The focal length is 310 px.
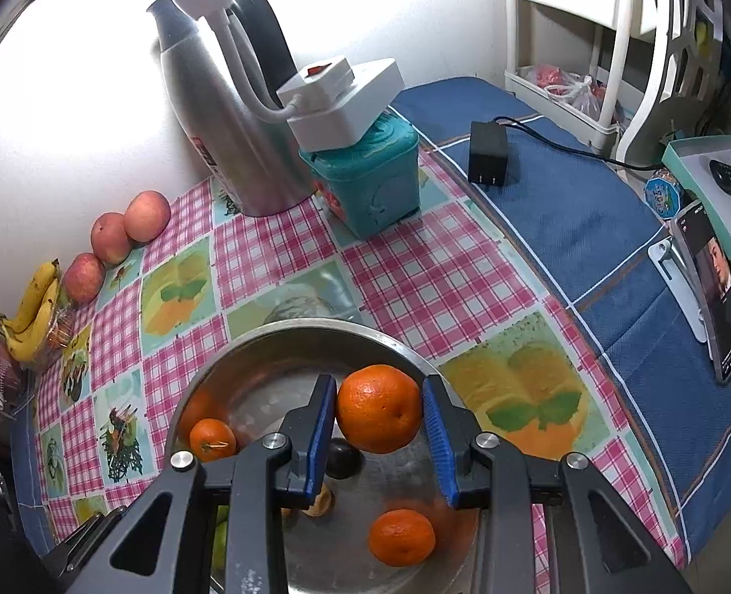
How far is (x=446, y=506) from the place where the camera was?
15.7cm

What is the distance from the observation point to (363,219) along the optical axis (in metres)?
0.244

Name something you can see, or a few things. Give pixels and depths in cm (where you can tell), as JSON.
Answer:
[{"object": "bowl", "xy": [297, 333], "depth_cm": 20.9}, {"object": "orange", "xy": [379, 415], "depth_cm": 10.9}, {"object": "phone", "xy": [718, 291]}, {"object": "charger", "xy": [487, 153], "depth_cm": 24.4}]

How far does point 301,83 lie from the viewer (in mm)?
156

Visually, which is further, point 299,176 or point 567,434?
point 299,176

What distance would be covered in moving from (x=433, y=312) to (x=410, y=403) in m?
0.121

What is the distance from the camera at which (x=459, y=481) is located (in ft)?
0.217

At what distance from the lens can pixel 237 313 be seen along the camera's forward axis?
26.2 cm

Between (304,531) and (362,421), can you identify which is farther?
(304,531)

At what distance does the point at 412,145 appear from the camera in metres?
0.206

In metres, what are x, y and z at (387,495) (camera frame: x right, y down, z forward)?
(0.013, 0.131, 0.172)

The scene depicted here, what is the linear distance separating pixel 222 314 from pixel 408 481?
213 mm

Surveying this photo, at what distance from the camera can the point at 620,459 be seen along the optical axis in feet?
0.457

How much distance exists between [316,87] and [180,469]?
0.643 ft

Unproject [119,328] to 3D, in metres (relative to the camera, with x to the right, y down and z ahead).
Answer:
(-0.309, 0.036, 0.293)

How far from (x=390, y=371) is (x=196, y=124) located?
26.3 centimetres

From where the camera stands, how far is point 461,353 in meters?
0.206
